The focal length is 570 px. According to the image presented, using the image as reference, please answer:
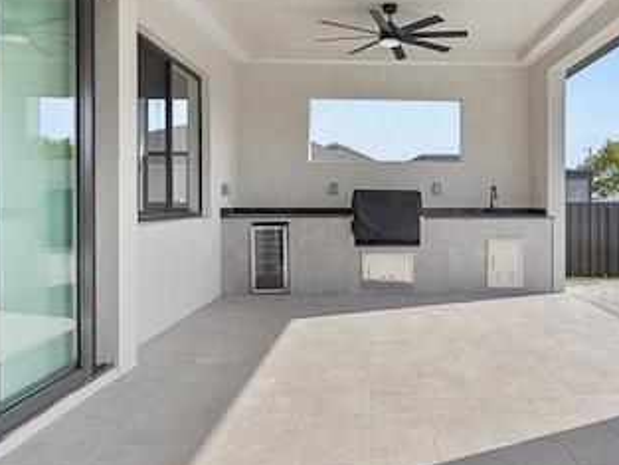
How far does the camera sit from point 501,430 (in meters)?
2.60

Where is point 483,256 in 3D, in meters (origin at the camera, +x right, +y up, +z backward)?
(2.02, -0.26, -6.34)

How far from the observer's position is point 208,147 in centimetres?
604

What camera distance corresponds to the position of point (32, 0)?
9.21ft

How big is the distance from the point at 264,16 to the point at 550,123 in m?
3.49

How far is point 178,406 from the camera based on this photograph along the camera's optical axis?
10.2 ft

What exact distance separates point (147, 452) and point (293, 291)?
156 inches

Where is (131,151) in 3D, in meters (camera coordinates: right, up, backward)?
(-1.07, 0.52, -3.67)

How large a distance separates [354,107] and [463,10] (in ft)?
7.32

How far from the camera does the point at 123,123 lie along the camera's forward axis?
354 cm

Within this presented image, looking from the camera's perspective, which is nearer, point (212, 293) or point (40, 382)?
point (40, 382)

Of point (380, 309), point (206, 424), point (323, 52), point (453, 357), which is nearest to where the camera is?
point (206, 424)

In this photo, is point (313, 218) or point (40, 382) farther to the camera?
point (313, 218)

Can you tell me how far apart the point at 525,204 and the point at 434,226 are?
1534 mm

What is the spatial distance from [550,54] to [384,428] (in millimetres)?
5089

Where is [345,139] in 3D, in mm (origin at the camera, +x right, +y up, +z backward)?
(486, 1199, -7149)

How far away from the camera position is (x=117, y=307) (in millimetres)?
3549

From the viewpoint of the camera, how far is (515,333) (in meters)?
4.43

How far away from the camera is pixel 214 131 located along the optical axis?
6.18 metres

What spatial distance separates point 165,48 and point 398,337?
3.10 metres

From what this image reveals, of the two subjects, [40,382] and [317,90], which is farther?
[317,90]

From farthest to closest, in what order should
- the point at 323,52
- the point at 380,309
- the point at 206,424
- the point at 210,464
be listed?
the point at 323,52
the point at 380,309
the point at 206,424
the point at 210,464

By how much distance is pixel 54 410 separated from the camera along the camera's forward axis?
2.98 metres
